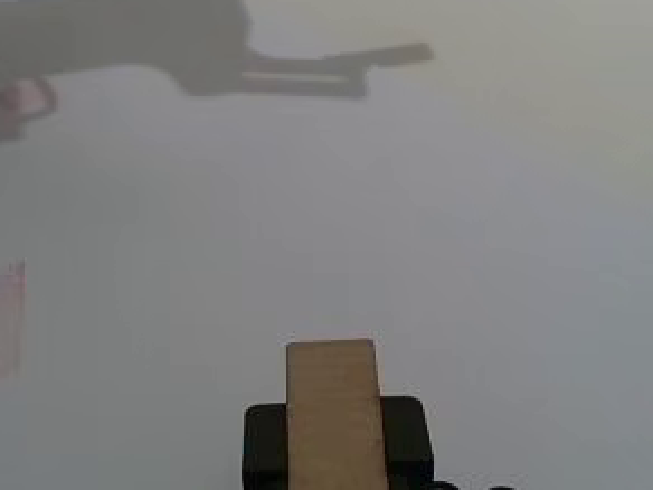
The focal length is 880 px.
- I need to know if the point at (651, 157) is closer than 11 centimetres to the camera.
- No.
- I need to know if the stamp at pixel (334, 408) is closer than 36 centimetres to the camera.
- Yes.
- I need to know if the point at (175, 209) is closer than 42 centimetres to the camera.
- Yes.
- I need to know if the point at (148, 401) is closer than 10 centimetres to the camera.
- No.
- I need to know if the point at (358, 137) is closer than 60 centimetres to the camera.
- Yes.
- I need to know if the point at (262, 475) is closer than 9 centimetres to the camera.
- No.
